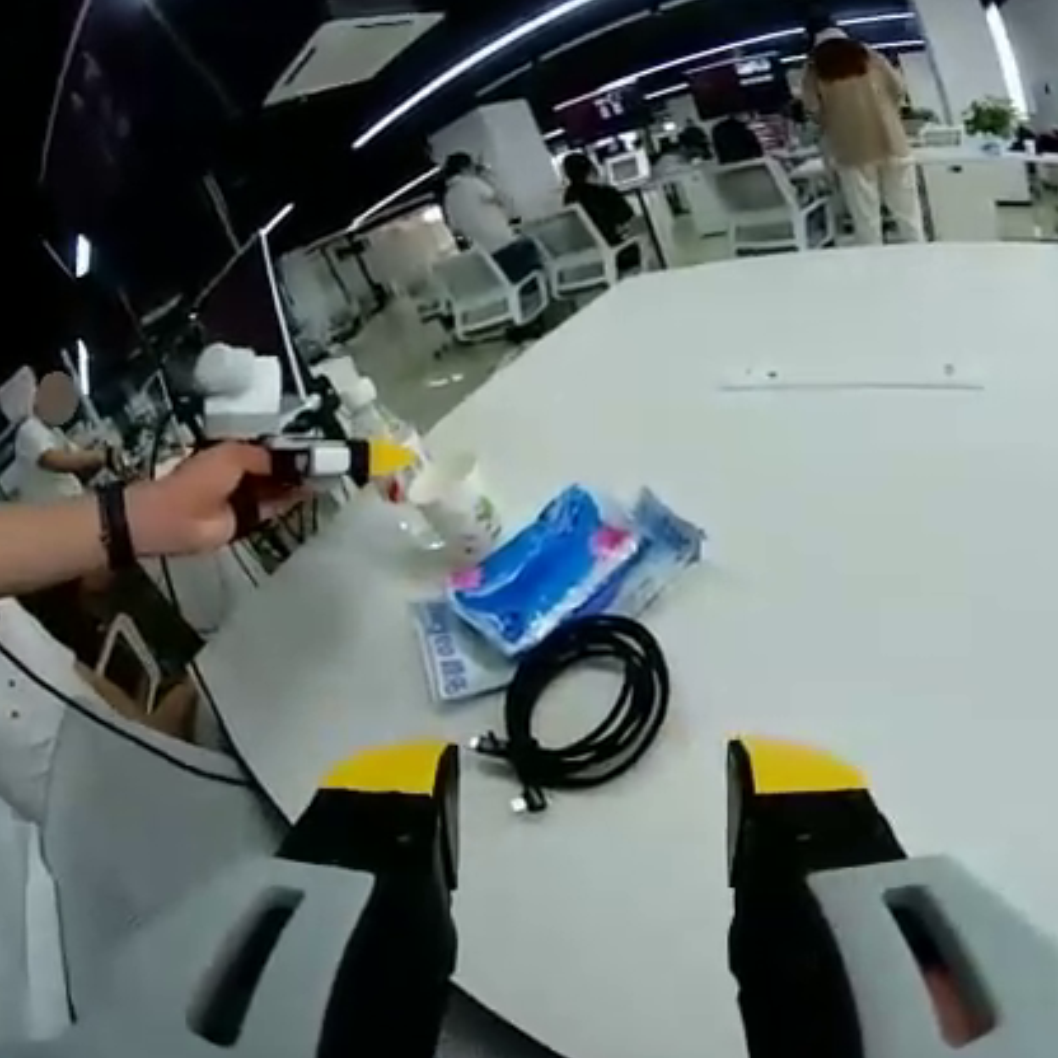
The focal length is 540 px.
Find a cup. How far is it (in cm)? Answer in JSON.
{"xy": [446, 494], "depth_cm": 41.9}
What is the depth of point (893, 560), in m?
0.294
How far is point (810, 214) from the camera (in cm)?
227.5
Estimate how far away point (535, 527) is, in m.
0.410
